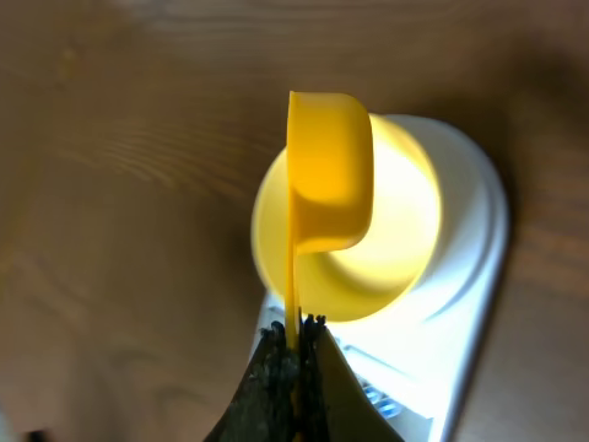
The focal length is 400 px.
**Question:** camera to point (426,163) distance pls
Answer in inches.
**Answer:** Estimated at 7.7 in.

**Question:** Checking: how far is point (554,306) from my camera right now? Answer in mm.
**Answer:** Around 224 mm.

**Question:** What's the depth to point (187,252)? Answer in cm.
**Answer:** It's about 42.9 cm away.

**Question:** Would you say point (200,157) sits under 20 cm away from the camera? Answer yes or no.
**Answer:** no

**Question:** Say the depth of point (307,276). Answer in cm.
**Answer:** 25.5 cm from the camera.

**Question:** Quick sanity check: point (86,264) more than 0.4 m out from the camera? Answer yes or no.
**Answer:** yes

